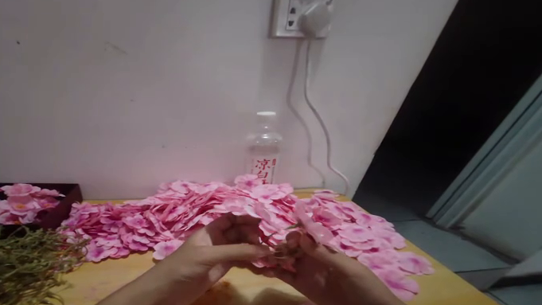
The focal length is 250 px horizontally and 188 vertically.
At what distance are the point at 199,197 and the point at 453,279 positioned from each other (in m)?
0.37

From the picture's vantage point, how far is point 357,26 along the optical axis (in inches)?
18.69

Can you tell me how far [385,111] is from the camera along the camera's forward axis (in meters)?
0.57

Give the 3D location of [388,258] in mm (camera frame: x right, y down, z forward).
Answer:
(160, 191, 351)

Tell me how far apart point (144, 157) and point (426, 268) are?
0.51 metres

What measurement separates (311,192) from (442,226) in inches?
52.49

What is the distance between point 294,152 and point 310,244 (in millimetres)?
365

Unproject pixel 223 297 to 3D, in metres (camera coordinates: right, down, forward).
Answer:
(-0.050, 0.220, 0.248)

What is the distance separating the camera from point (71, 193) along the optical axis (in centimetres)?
39.8

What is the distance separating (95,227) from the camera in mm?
319

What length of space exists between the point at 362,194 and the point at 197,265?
1635 millimetres

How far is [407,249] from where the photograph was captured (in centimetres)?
39.5

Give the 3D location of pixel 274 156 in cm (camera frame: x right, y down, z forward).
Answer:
(0.3, 1.0, 48.0)

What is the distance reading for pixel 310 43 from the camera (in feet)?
1.48

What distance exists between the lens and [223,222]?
0.23 m

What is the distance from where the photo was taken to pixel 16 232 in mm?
248

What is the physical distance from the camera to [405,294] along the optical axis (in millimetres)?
298
